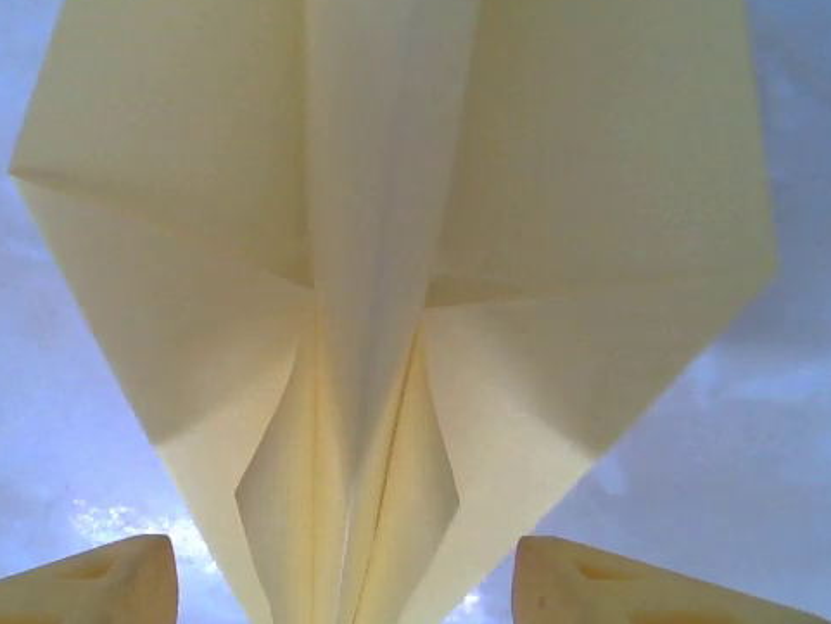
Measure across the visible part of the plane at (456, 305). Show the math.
True span ≈ 9.5 cm
Edge pixels: (80, 305), (742, 305)
Span in the image = 742 - 80 = 662 px
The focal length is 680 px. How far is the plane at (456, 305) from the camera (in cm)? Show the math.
Distance = focal length × true span / span in the image = 680 × 9.5 / 662 = 9.8 cm
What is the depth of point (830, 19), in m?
0.112
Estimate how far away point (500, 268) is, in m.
0.092
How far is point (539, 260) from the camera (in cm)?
9.2
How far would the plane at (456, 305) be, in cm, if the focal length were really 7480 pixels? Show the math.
Distance = focal length × true span / span in the image = 7480 × 9.5 / 662 = 107.3 cm
